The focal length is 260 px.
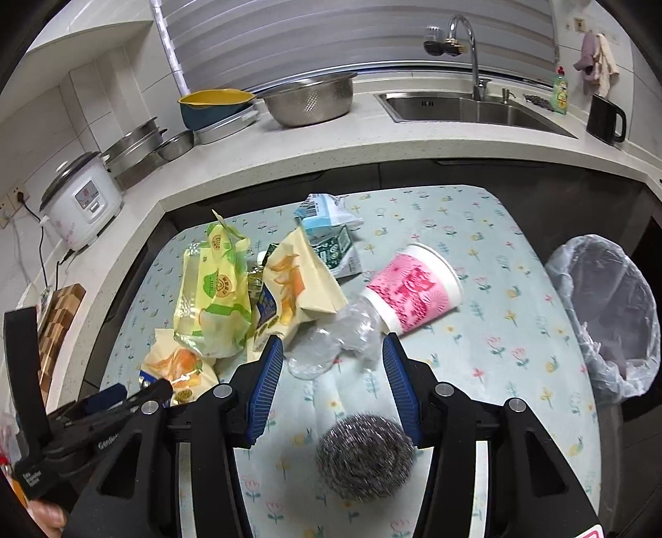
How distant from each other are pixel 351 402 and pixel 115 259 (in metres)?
0.49

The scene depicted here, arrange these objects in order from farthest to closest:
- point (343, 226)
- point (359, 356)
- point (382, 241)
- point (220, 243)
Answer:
point (382, 241)
point (343, 226)
point (220, 243)
point (359, 356)

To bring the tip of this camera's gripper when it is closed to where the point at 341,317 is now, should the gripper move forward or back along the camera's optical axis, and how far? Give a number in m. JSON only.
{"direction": "forward", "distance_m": 0.092}

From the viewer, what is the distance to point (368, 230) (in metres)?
0.36

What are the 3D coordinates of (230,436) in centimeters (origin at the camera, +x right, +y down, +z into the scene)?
(-3.1, 4.8, 6.2)

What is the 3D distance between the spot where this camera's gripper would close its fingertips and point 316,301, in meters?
0.08

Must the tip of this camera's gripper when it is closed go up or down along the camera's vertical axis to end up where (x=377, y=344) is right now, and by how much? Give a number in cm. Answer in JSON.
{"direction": "down", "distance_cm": 2.1}

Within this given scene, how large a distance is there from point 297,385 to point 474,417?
201 mm

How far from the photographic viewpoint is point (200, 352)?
0.21 metres

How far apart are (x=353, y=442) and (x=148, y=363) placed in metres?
0.23

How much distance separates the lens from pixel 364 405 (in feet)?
0.69

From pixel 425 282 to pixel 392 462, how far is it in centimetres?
15.8

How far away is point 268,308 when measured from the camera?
274mm

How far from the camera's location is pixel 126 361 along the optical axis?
297 mm

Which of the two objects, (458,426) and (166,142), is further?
(166,142)

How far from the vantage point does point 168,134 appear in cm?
80.2

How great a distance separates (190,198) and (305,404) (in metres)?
0.50

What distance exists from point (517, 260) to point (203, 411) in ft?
1.15

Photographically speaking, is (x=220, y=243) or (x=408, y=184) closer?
(x=220, y=243)

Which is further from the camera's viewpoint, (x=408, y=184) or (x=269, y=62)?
(x=269, y=62)

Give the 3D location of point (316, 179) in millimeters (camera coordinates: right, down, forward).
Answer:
(-32, -192, 474)

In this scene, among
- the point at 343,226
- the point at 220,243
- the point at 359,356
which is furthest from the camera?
the point at 343,226

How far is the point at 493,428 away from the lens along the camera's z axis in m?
0.06

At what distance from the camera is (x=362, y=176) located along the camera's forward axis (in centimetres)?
47.2

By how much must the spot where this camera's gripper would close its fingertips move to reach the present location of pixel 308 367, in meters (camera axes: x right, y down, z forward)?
(-0.024, 0.050, 0.108)

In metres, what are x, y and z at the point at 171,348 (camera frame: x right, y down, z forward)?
(-0.194, 0.084, 0.257)

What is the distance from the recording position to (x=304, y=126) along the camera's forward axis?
1.855 ft
